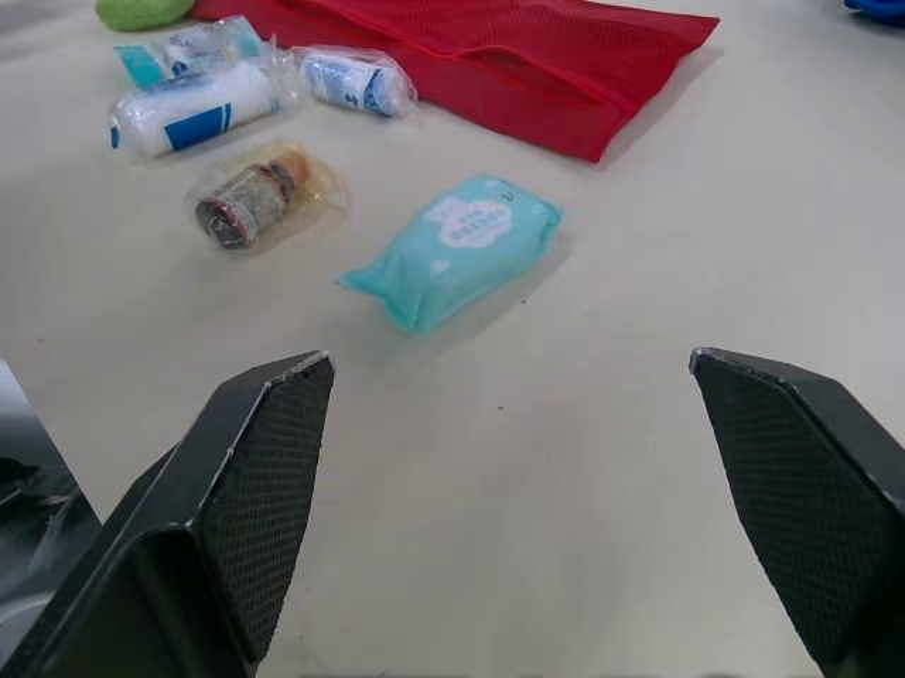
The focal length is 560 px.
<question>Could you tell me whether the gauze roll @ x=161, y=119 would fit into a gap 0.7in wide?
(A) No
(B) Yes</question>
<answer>A</answer>
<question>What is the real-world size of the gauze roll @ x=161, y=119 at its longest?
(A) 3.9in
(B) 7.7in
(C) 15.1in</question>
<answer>A</answer>
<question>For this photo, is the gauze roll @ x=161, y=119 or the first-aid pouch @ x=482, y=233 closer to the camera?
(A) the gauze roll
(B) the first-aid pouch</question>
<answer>B</answer>
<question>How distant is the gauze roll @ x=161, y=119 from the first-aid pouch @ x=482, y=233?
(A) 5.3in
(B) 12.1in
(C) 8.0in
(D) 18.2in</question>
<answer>C</answer>
